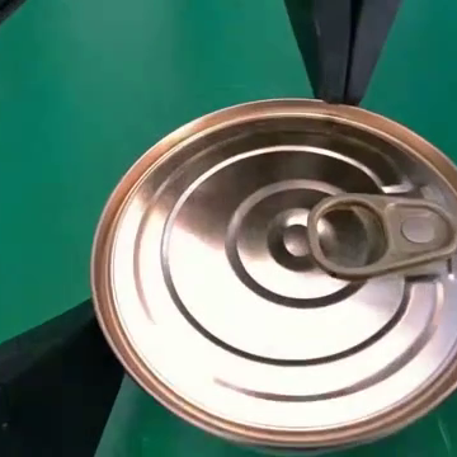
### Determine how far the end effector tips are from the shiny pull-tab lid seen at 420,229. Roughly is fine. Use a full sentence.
The shiny pull-tab lid seen at 420,229 is located 4cm from the end effector's fingertips.

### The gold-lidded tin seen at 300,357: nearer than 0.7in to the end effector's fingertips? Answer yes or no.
No.

